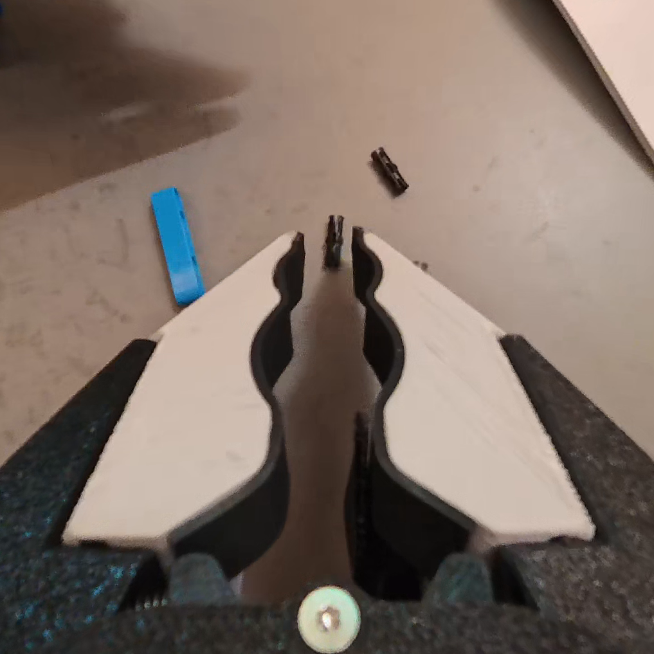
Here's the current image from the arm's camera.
[request] Checking: how far is point column 621, row 67 from my camera right now?
Options: 0.156 m | 0.314 m
[reply] 0.156 m
[request] Checking: how far is point column 326, row 98 from my camera right now?
Options: 0.172 m | 0.082 m
[reply] 0.172 m
[request] Checking: how far is point column 405, row 60 from my camera right now?
Options: 0.341 m | 0.679 m | 1.352 m | 0.172 m
[reply] 0.172 m
[request] Checking: how far is point column 228, row 271 from my camera right now?
Options: 0.351 m | 0.168 m | 0.509 m | 0.243 m
[reply] 0.168 m
[request] Checking: how far is point column 56, row 2 from my camera right now?
Options: 0.183 m | 0.113 m
[reply] 0.183 m
[request] Checking: how far is point column 222, row 392 from my camera right now?
Options: 0.045 m | 0.084 m | 0.024 m
[reply] 0.084 m
[request] How far does the camera sit from point column 24, row 132?
Options: 0.255 m | 0.178 m | 0.365 m | 0.522 m
[reply] 0.178 m
